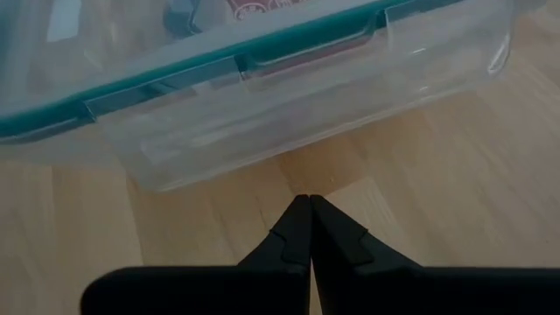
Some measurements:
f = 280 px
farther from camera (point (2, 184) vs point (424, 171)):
point (2, 184)
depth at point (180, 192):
16 centimetres
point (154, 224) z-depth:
16 centimetres
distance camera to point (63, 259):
15 centimetres
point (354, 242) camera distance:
7 centimetres
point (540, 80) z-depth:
17 centimetres
